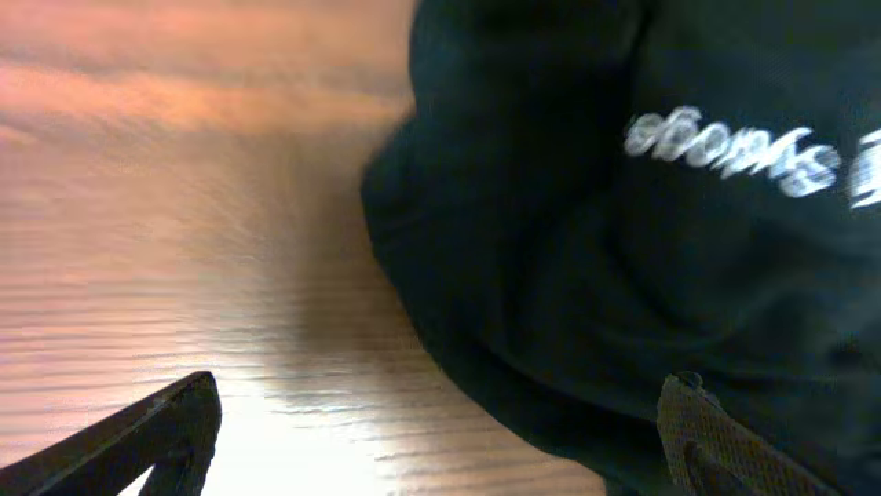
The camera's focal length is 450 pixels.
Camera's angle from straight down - 8 degrees
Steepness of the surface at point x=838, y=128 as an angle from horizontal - 14 degrees
